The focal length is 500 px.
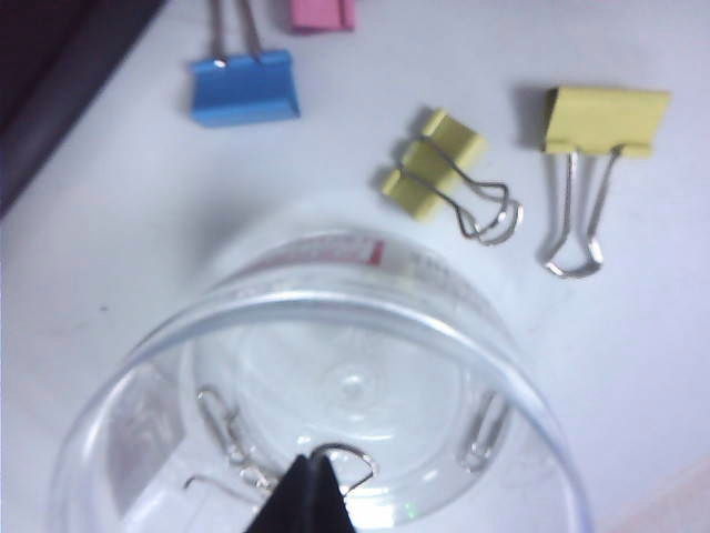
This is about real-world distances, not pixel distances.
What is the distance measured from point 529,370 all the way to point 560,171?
5.6 centimetres

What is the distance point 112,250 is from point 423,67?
98mm

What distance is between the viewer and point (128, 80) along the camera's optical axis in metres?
0.130

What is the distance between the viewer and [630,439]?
14.7 cm

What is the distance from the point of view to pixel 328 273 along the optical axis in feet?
0.410

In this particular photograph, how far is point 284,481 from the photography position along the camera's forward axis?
0.086 meters

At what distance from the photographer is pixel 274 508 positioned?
80 mm

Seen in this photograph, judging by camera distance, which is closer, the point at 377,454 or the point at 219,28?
the point at 219,28

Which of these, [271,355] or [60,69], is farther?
[271,355]

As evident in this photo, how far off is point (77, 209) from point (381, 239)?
0.085 metres

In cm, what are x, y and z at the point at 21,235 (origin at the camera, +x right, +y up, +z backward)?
(-9.7, 0.9, -14.4)

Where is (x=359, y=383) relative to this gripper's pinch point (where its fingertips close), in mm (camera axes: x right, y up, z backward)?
(8, 5, -50)

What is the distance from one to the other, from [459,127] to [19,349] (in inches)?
5.74

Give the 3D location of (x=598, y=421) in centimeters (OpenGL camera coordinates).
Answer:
(6.8, -4.4, -14.6)

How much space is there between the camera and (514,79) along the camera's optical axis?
122mm

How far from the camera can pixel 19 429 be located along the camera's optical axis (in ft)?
0.536

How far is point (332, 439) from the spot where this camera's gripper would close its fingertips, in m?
0.054

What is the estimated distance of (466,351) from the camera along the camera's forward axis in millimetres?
129

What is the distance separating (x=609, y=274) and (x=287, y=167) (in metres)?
0.090

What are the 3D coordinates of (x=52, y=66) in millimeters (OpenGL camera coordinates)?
(-70, 45, -113)

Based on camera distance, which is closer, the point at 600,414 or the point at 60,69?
the point at 60,69

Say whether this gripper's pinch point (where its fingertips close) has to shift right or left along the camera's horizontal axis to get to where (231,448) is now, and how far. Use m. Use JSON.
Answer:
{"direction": "left", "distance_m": 0.030}

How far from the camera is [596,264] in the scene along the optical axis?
133mm

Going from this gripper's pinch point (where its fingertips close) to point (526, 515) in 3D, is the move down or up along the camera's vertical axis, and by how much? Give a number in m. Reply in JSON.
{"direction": "down", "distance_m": 0.037}

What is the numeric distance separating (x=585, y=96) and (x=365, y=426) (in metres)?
0.105
